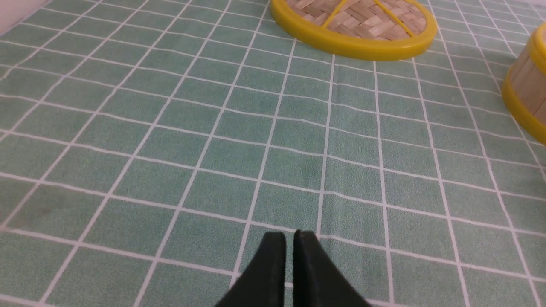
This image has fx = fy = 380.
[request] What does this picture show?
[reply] It shows a green cloth with pale grid lines, with two tan, yellow-rimmed items partly in view at the top and right, and dark gripper tips at the bottom.
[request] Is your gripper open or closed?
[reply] It looks closed, or nearly so.
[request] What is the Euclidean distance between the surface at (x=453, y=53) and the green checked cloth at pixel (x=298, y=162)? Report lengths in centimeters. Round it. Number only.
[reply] 30
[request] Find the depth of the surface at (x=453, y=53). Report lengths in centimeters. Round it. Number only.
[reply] 49
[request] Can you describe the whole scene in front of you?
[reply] A green cloth with a grid of pale lines covers the surface in front of me. At the top there is a round, woven-looking tan item with a yellow-orange rim, and another tan item with a similar rim is partly visible at the right edge. The dark tips of my gripper show at the bottom.
